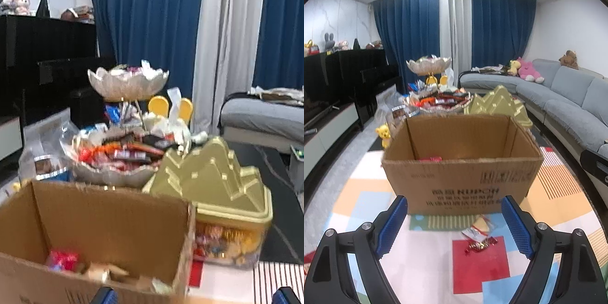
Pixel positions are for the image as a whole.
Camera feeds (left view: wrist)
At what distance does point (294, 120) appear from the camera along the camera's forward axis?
67.52 inches

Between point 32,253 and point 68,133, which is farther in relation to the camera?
point 68,133

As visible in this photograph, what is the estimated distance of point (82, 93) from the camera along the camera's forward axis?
6.861ft

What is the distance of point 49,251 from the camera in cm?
41.1

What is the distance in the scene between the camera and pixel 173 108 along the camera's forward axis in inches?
34.14

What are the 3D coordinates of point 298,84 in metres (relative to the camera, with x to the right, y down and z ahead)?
(1.350, -0.710, 2.391)

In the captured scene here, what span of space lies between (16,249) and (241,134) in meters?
1.761

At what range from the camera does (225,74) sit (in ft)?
8.227

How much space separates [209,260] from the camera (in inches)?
16.63

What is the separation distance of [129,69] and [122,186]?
0.313 m

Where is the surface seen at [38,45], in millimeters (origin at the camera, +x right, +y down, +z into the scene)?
(-896, -863, 1976)

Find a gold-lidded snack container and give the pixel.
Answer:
[218,183]

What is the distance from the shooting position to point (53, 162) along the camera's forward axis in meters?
0.492

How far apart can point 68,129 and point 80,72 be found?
1.567 meters

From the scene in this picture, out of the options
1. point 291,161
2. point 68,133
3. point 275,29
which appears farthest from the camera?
point 275,29

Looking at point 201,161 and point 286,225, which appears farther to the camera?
point 286,225

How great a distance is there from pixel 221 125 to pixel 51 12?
1989 mm

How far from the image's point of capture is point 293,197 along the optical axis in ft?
2.144
